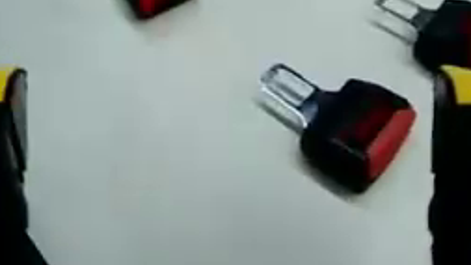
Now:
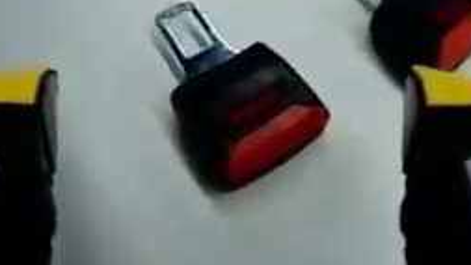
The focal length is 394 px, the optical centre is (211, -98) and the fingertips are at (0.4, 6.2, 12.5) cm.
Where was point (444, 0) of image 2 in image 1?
[464, 21]
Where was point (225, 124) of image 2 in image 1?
[354, 139]
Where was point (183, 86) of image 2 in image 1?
[314, 123]
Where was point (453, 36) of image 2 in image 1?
out of view
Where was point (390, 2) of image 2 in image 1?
[422, 34]
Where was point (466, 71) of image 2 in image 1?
out of view
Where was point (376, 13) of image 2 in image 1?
[416, 45]
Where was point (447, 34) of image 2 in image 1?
out of view
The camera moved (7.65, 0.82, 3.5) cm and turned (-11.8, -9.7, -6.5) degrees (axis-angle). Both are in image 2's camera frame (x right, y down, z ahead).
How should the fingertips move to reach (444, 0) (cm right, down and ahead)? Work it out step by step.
Match in image 1: (464, 21)
Lens distortion: too large to triangulate
Depth by eye ≈ 14.3 cm
Right of the camera ≈ 9.9 cm
Down from the camera ≈ 4.2 cm
Offset = (right, down, depth) - fingertips = (9.9, 4.2, 14.3) - (0.4, 6.2, 12.5) = (9.5, -2.0, 1.8) cm
Between the fingers? no
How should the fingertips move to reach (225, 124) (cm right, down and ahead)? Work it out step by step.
Match in image 1: (354, 139)
Lens distortion: too large to triangulate
Depth by eye ≈ 11.8 cm
Right of the camera ≈ 0.5 cm
Down from the camera ≈ 7.5 cm
Offset = (right, down, depth) - fingertips = (0.5, 7.5, 11.8) - (0.4, 6.2, 12.5) = (0.1, 1.3, -0.7) cm
Between the fingers? maybe
